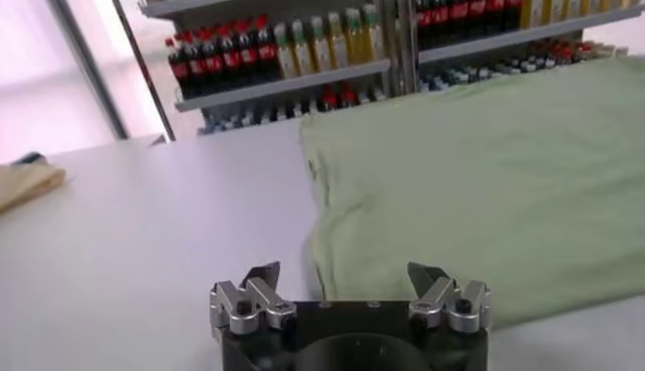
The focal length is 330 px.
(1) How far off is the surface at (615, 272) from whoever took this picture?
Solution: 0.22m
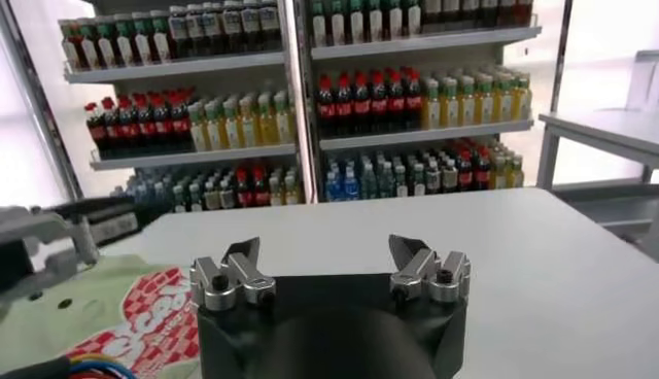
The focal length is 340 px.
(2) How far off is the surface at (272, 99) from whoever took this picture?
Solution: 1.39m
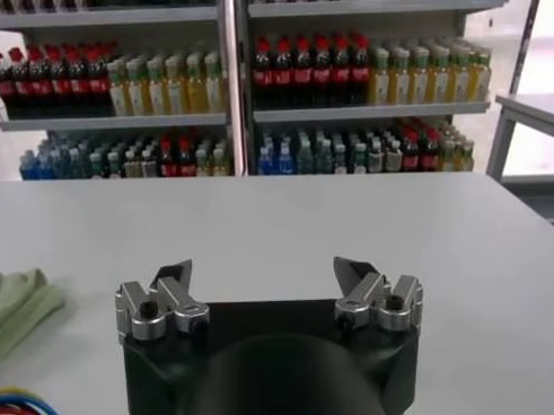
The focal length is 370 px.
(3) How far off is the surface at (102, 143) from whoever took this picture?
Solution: 1.55m
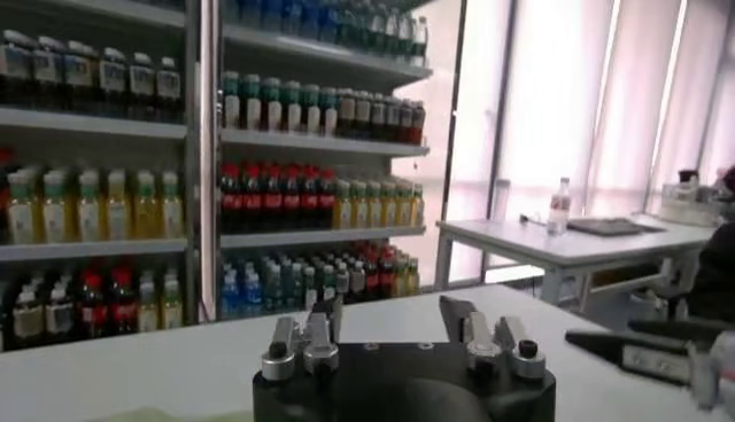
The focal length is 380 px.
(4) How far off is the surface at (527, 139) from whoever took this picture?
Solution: 2.65m
